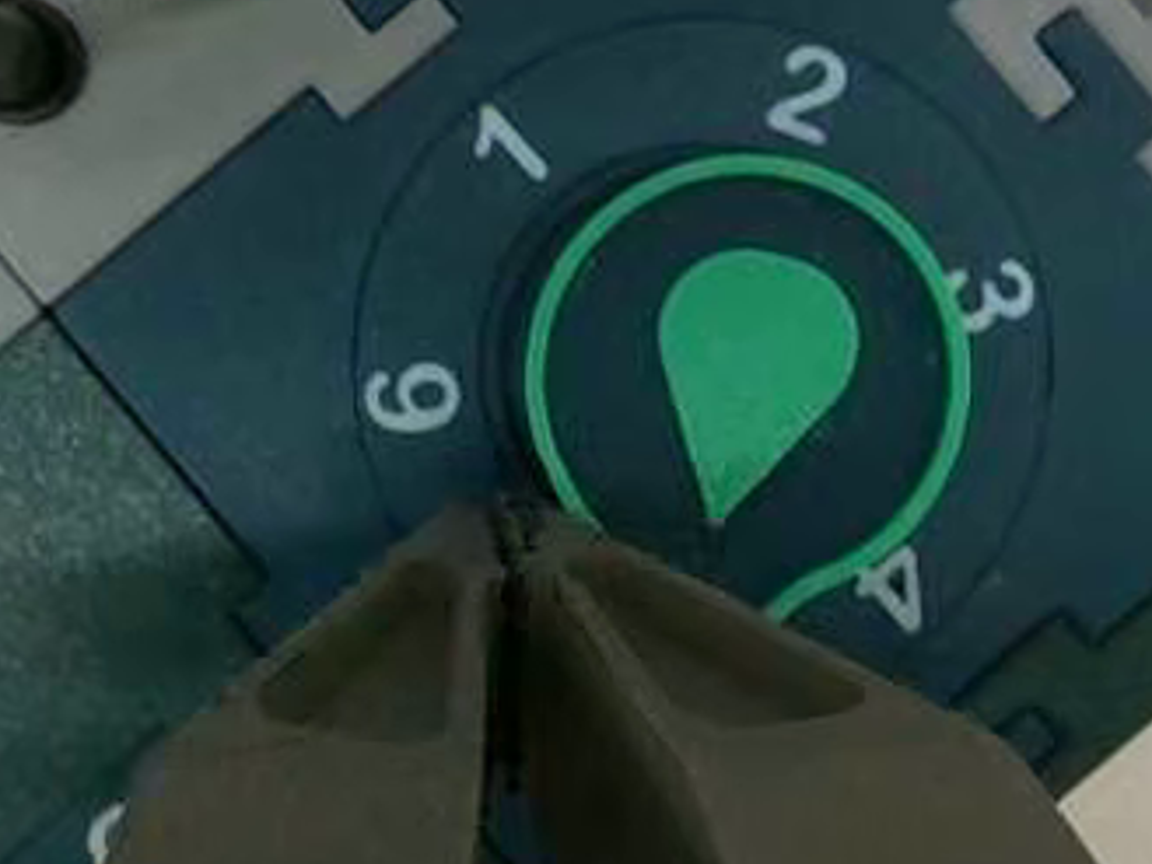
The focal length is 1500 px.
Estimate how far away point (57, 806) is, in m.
0.148
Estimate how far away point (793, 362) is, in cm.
13.1
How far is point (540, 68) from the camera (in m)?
0.147
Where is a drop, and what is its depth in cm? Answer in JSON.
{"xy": [761, 355], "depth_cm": 13.2}
